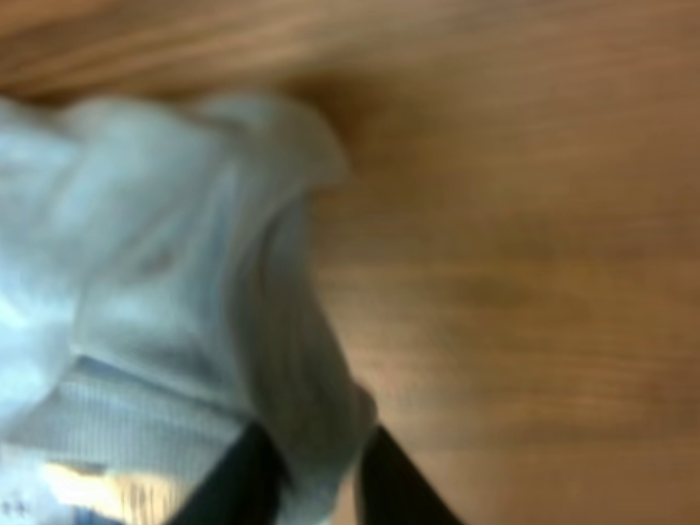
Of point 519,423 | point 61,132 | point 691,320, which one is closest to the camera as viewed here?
point 61,132

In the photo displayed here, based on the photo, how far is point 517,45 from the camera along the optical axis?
16.1 centimetres

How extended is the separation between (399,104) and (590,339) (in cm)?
11.6

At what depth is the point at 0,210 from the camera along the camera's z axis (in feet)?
0.496

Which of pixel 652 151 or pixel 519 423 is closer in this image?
pixel 652 151

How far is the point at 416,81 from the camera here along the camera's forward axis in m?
0.167

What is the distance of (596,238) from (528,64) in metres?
0.066

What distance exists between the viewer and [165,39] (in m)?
0.165

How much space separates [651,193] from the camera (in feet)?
0.581

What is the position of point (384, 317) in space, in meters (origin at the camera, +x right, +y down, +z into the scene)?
(0.013, 0.022, 0.201)

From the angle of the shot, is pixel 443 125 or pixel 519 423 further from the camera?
pixel 519 423

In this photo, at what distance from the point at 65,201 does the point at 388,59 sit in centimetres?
11.1

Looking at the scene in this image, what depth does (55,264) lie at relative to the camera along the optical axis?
0.150 m

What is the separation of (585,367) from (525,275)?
48 millimetres

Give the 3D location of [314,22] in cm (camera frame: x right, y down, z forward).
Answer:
(-1.2, -7.7, 16.1)

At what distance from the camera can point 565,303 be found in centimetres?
19.5

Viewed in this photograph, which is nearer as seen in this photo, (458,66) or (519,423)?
(458,66)

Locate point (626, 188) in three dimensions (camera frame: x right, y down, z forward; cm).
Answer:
(9.3, -2.5, 17.7)

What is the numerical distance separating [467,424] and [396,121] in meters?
0.130

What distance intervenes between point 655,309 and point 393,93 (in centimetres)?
12.5

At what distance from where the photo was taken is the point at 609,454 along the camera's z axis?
0.722 ft

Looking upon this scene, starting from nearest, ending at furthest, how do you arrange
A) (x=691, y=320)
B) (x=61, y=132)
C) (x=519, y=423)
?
(x=61, y=132), (x=691, y=320), (x=519, y=423)

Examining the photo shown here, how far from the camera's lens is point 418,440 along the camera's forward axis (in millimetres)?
222
